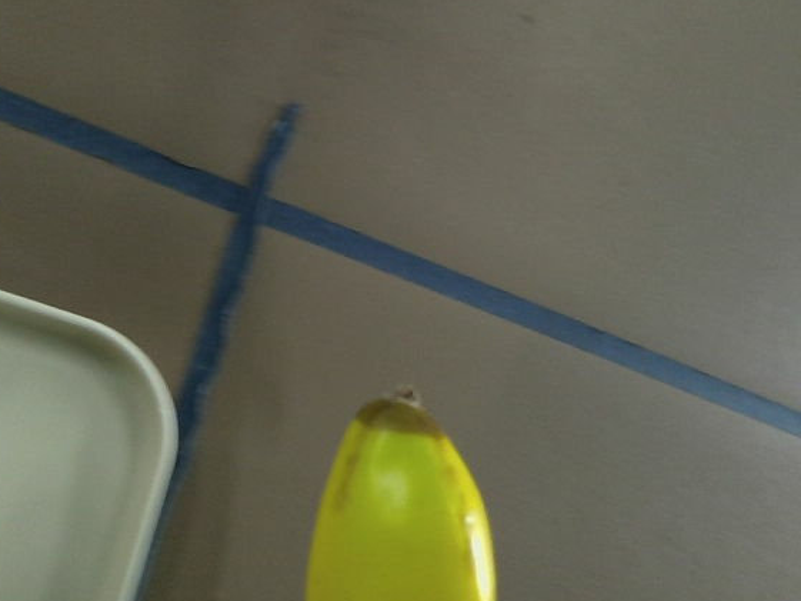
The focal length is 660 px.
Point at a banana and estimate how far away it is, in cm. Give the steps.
Pixel: (403, 547)
Edge pixels: (319, 512), (484, 512)
Span in the image = 484 - 319 = 165 px
True span ≈ 3.6 cm
Depth = focal length * true span / span in the image = 660 * 3.6 / 165 = 14.4 cm
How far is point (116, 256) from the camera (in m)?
0.210
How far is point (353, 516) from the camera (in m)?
0.139
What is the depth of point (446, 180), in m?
0.243
